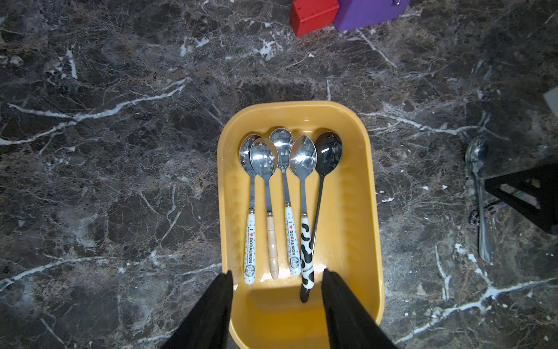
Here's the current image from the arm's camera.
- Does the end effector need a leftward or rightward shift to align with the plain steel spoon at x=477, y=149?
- right
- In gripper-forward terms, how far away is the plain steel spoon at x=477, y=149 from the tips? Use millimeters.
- approx. 206 mm
